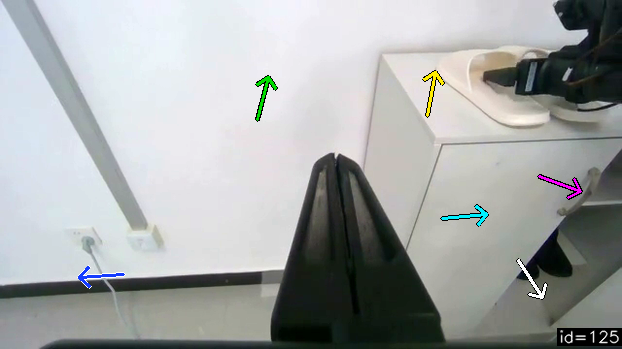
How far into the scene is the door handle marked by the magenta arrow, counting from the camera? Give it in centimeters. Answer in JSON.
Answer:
{"value_cm": 50.3}
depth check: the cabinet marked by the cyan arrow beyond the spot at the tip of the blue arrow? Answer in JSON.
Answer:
{"value": false}
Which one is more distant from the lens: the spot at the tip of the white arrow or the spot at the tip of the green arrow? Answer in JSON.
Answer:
{"value": "spot at the tip of the white arrow"}
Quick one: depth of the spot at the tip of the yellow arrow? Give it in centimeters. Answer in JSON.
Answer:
{"value_cm": 56.9}
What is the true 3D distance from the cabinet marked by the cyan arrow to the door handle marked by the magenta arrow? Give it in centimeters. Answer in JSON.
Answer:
{"value_cm": 15.2}
